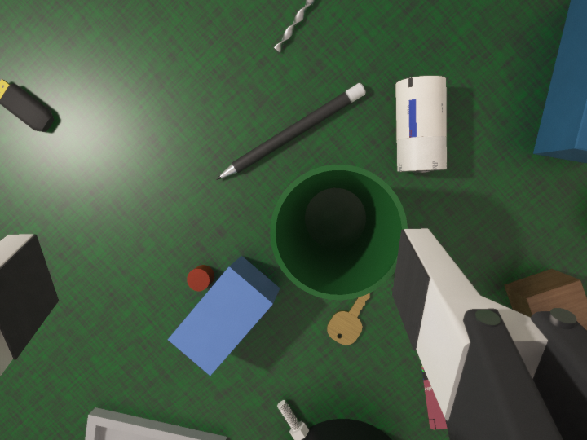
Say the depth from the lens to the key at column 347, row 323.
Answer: Looks like 31.7 cm.
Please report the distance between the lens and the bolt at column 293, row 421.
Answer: 32.2 cm.
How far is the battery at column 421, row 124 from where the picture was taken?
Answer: 27.0 cm, roughly.
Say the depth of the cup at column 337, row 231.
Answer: Looks like 31.0 cm.
